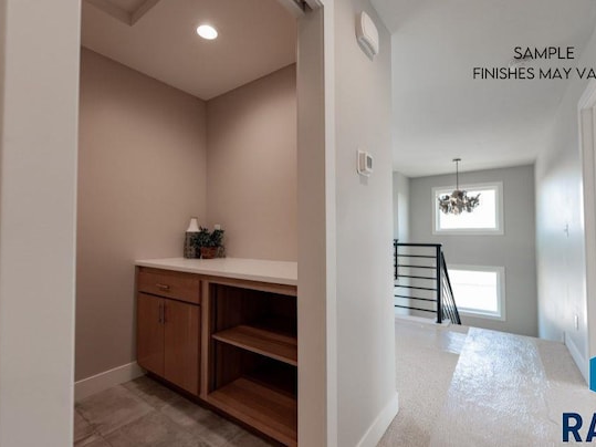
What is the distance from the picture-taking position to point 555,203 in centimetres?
312

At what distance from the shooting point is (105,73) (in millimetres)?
2135

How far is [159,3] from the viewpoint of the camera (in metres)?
1.65

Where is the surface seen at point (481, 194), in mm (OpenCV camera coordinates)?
(4023, -639, 6168)

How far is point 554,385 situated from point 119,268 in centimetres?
327

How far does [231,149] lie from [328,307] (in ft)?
6.01

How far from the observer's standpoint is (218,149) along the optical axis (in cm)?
264

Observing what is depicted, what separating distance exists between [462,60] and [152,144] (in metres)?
2.54

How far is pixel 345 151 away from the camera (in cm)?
131

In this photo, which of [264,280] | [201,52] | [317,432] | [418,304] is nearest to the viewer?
[317,432]

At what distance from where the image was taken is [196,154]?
2656 millimetres

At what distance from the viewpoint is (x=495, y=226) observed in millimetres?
6013

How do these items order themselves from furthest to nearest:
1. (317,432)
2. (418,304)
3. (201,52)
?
(418,304) → (201,52) → (317,432)

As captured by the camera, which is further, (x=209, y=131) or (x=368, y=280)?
(x=209, y=131)

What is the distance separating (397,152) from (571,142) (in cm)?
253

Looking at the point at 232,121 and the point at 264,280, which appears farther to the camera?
the point at 232,121

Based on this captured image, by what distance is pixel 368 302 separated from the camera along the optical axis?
1.50m

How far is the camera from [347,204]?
1321 mm

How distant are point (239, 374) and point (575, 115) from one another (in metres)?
3.24

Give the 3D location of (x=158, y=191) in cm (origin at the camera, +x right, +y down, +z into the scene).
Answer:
(-114, -26, 238)

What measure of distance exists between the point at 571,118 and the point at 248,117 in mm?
2779

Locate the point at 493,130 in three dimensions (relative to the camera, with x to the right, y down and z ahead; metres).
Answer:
(2.55, -1.21, 3.66)

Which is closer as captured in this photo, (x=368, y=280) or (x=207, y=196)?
(x=368, y=280)
